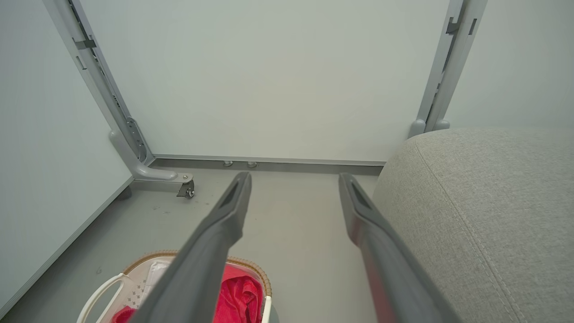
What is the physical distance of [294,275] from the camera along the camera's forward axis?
1.730 feet

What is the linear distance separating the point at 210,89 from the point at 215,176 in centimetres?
33.7

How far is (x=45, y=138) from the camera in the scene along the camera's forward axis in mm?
484

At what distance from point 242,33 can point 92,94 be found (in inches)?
17.76

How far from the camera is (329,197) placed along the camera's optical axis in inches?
28.65

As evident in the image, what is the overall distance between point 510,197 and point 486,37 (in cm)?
48.5

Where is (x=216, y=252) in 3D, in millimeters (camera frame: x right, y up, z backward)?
(-22, -30, -70)

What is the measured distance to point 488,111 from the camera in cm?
60.0

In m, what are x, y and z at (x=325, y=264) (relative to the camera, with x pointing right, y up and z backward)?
(0.098, -0.261, -0.545)

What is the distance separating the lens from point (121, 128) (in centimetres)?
73.6

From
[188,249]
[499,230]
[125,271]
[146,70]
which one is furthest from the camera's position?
[146,70]

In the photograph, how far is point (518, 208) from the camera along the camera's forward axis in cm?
22.8

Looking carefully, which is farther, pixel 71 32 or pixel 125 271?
pixel 71 32

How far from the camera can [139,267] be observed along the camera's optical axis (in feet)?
1.373

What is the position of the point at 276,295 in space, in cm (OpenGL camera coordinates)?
(-2.3, -30.8, -49.4)

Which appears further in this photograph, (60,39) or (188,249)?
(60,39)

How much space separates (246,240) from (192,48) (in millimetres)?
559

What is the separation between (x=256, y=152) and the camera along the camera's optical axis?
31.08 inches

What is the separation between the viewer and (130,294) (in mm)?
408

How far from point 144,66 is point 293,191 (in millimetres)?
612

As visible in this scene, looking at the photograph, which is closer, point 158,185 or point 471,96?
point 471,96

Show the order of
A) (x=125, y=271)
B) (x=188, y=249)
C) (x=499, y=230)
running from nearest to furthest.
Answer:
(x=188, y=249) < (x=499, y=230) < (x=125, y=271)

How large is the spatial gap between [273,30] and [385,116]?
0.399m
